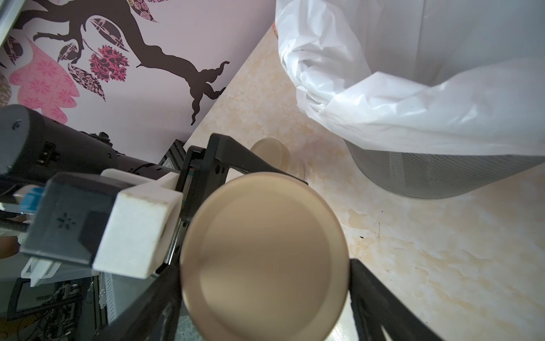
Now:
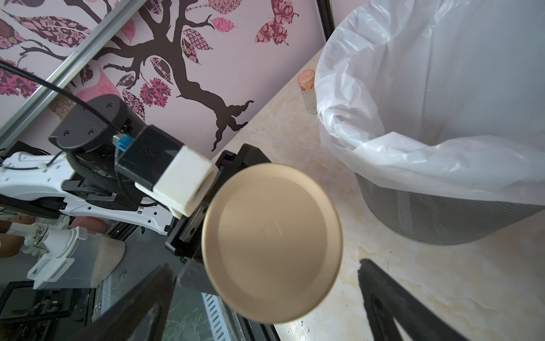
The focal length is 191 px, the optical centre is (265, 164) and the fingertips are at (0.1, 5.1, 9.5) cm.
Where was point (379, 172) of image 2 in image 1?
[361, 132]
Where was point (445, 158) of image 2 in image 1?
[453, 103]
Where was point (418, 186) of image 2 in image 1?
[413, 146]
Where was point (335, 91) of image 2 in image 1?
[299, 25]
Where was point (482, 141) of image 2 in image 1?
[505, 68]
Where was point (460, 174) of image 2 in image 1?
[476, 125]
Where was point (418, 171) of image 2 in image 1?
[413, 127]
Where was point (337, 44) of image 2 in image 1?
out of view
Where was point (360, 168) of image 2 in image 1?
[339, 130]
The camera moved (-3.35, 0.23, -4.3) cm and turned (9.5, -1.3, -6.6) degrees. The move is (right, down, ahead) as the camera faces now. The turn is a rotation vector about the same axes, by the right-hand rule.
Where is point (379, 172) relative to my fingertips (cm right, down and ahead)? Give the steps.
In image 1: (361, 132)
Lens distortion: small
With the camera's turn undone = (361, 132) rotated by (-9.5, 1.3, 6.6) degrees = (367, 175)
Shift in x = 367 - 379 = -12 px
Pixels from centre = 367 - 265 = 102 px
Depth = (focal length * move right - pixels from centre * move ahead) / shift = (191 * (-3.35) - 102 * (-4.3)) / (-12) = (-639.85 - (-438.6)) / (-12) = -201.25 / (-12) = 16.8 cm
Right of the camera = (x - centre x) * depth / focal length = (379 - 265) * 16.8 / 191 = 10.0 cm
Down from the camera = (y - centre y) * depth / focal length = (172 - 164) * 16.8 / 191 = 0.7 cm
Offset = (right, down, depth) - fingertips = (10.0, 0.7, 16.8) - (0.1, 5.1, 9.5) = (9.9, -4.4, 7.3) cm
Would the fingertips close on that exact spot? no
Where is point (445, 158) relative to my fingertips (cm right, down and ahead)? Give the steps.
In image 1: (453, 103)
Lens distortion: small
With the camera's turn undone = (453, 103) rotated by (-9.5, 1.3, 6.6) degrees = (460, 157)
Shift in x = 460 - 445 = 15 px
Pixels from centre = 460 - 265 = 195 px
Depth = (focal length * move right - pixels from centre * move ahead) / shift = (191 * (-3.35) - 195 * (-4.3)) / 15 = (-639.85 - (-838.5)) / 15 = 198.65 / 15 = 13.2 cm
Right of the camera = (x - centre x) * depth / focal length = (445 - 265) * 13.2 / 191 = 12.4 cm
Down from the camera = (y - centre y) * depth / focal length = (158 - 164) * 13.2 / 191 = -0.4 cm
Offset = (right, down, depth) - fingertips = (12.4, -0.4, 13.2) - (0.1, 5.1, 9.5) = (12.3, -5.5, 3.7) cm
Would the fingertips close on that exact spot? no
